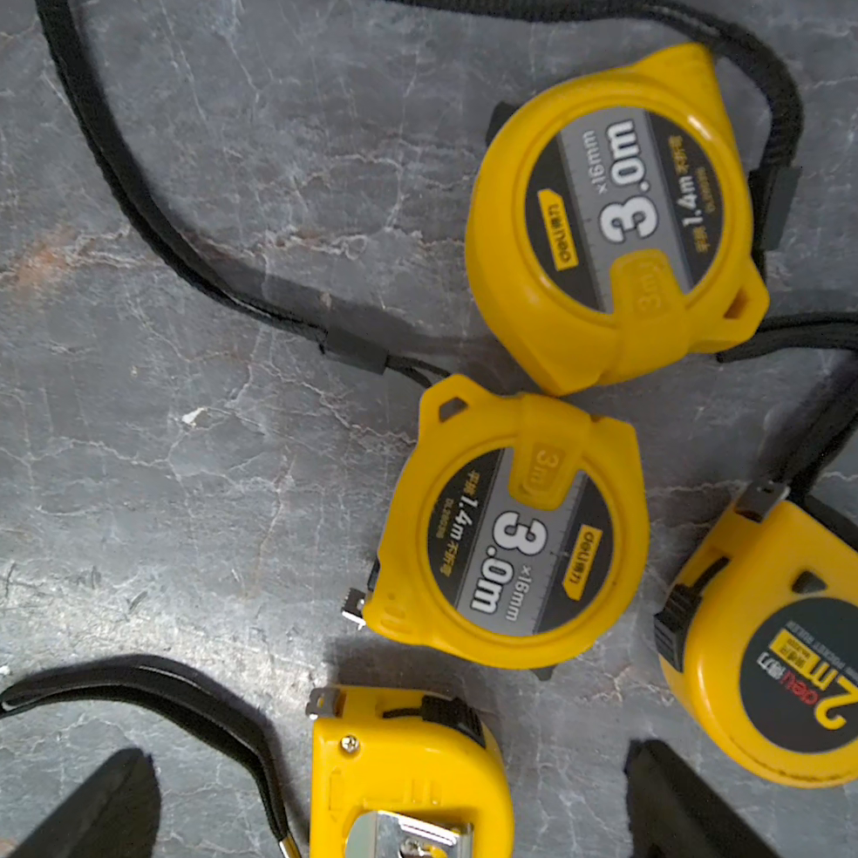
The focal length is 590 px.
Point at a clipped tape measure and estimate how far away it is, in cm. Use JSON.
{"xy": [616, 279], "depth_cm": 12.0}
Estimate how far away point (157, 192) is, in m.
0.155
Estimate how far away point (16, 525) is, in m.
0.170
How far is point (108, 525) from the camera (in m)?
0.169
